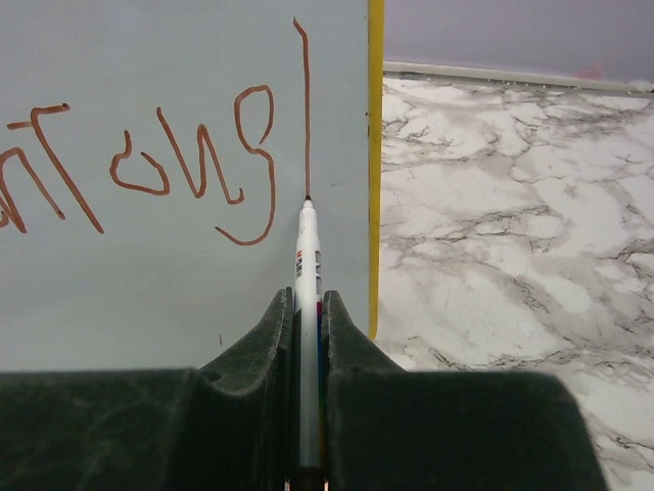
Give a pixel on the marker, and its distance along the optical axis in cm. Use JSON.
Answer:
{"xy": [308, 246], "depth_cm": 16.1}

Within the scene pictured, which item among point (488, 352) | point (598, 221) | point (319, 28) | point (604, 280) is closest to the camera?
point (319, 28)

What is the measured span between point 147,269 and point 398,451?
0.19 meters

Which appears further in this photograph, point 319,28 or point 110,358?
point 110,358

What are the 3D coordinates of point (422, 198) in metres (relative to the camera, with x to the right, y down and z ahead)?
(0.092, -0.049, 0.398)

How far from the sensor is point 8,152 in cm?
14.6

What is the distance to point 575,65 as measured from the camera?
509 mm

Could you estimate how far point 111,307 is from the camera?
0.682 feet

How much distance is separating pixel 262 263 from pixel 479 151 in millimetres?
322

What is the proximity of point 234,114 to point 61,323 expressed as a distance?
0.15 meters

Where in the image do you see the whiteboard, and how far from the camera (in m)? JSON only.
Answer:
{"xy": [153, 286], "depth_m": 0.206}

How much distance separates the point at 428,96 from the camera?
1.578 feet

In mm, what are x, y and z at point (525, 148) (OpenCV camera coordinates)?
(216, -110, 440)

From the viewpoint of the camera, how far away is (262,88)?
0.15 meters

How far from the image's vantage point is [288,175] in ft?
0.57

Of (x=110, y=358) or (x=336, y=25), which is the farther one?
(x=110, y=358)

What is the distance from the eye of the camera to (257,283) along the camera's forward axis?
8.58 inches

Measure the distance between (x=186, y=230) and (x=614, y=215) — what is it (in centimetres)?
40.8

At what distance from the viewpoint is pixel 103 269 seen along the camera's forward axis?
18.9 cm
